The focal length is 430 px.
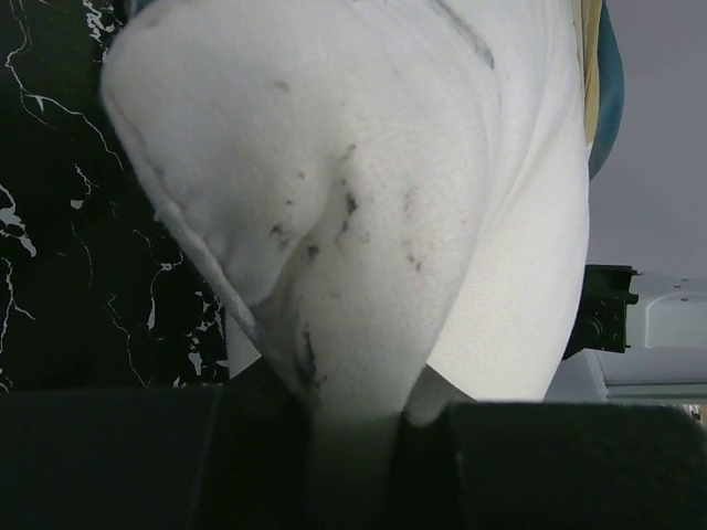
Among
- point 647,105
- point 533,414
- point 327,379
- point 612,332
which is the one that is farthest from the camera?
point 647,105

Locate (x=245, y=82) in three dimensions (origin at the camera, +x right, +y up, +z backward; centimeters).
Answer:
(-2.1, 3.5, -8.1)

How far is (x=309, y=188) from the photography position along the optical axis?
8.2 centimetres

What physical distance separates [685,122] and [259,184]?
28.25 inches

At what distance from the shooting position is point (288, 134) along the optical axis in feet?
0.27

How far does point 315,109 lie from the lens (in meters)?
0.08

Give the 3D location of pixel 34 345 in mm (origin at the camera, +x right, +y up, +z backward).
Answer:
(-155, -37, -206)

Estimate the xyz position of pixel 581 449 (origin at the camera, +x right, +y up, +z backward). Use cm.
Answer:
(1.9, -1.5, -3.6)

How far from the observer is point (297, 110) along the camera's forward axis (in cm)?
8.1

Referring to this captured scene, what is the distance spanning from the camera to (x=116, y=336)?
23.3 centimetres

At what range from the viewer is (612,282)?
41.5 centimetres

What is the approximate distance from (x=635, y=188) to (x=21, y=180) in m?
0.74

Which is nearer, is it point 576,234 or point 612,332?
point 576,234

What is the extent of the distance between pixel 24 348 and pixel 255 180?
0.19m

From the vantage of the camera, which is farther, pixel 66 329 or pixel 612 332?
pixel 612 332

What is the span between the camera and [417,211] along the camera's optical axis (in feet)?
0.28

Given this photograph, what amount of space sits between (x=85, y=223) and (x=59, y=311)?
0.164ft

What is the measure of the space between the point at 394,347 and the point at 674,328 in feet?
1.33

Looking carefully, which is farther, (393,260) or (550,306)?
(550,306)

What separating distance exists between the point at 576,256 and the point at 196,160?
18.1 cm

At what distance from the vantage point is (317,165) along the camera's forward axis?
0.08 metres

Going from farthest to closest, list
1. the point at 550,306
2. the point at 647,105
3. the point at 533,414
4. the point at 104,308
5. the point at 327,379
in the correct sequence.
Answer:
the point at 647,105 → the point at 104,308 → the point at 550,306 → the point at 327,379 → the point at 533,414

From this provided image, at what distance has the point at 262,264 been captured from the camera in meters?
0.09
